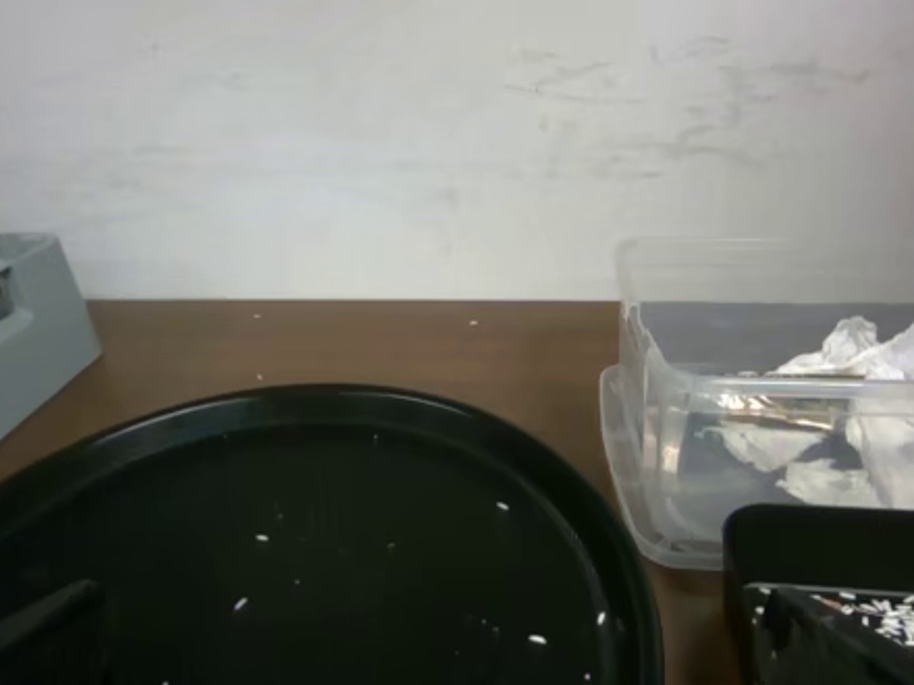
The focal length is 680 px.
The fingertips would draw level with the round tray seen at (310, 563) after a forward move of 19.6 centimetres.
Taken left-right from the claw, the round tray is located 6.3 centimetres to the left.
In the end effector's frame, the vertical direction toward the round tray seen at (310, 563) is down.
